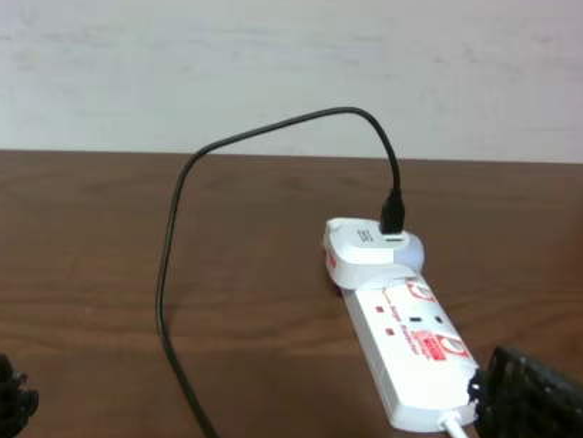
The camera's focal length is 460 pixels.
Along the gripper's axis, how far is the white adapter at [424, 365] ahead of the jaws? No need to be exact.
About 15 cm
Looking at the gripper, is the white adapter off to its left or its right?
Right
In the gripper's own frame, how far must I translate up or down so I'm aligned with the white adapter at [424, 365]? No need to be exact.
13 cm down
